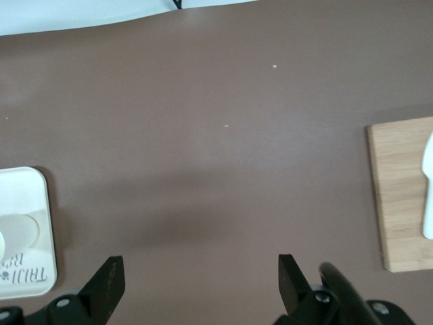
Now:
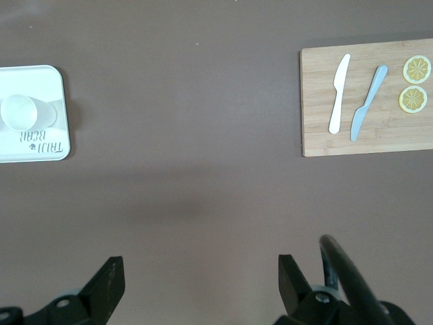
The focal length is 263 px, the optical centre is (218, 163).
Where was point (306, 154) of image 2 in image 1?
[392, 269]
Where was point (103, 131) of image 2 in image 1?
[102, 249]
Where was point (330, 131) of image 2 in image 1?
[425, 234]
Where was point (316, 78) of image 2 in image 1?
[397, 163]
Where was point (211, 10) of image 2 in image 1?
[242, 82]
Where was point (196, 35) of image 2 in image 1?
[224, 115]
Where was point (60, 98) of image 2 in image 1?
[43, 208]
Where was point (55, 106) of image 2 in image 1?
[36, 219]
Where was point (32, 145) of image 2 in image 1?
[5, 274]
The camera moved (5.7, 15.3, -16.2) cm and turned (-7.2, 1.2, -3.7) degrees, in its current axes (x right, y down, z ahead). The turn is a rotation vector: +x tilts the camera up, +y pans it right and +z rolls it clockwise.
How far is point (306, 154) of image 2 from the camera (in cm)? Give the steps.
Match in image 1: (392, 269)
Lens distortion: small
With the camera's turn undone = (392, 269) rotated by (7.2, -1.2, 3.7) degrees = (371, 241)
Disparity in y = 241 - 154 = 87 px
Pixels from centre = 241 - 163 = 78 px
Depth = (focal length × move down - pixels from centre × move ahead) / disparity = (263 × 15.3 - 78 × (-16.2)) / 87 = (4023.9 - (-1263.6)) / 87 = 5287.5 / 87 = 60.8 cm
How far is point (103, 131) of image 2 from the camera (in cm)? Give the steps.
Match in image 1: (102, 249)
Lens distortion: small
With the camera's turn undone = (102, 249) rotated by (7.2, -1.2, 3.7) degrees = (95, 207)
Disparity in y = 207 - 131 = 76 px
Pixels from centre = 207 - 163 = 44 px
Depth = (focal length × move down - pixels from centre × move ahead) / disparity = (263 × 15.3 - 44 × (-16.2)) / 76 = (4023.9 - (-712.8)) / 76 = 4736.7 / 76 = 62.3 cm
